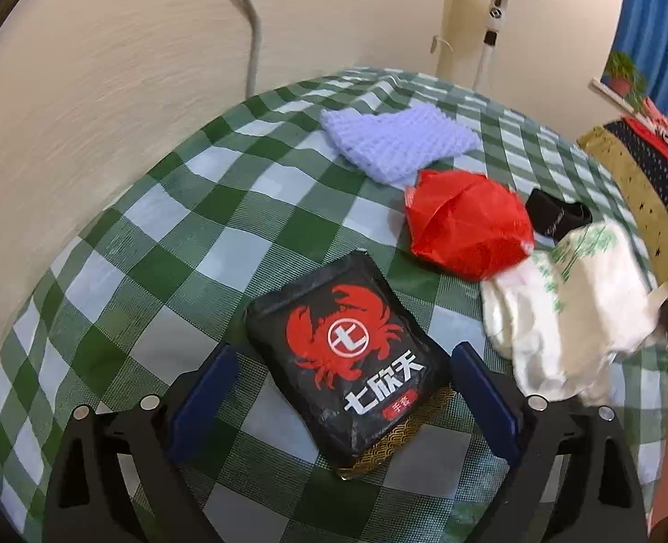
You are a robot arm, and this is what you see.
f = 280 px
The camera is separated from the point at [285, 492] by 3.2 inches.
The scene depth at the black crab-print packet seen at [345, 357] is 4.0 inches.
The point at [394, 133] sits 8.2 inches from the camera.
The real-world distance between the black crab-print packet seen at [345, 357] and the point at [285, 492] is approximately 2.4 inches.
Relative to the camera, the point at [346, 141] sits at a depth of 7.4 inches.
The distance from the point at [352, 281] to the point at [428, 345] is 1.6 inches.
Depth comparison of the point at [188, 419] and the point at [352, 281]: the farther is the point at [352, 281].
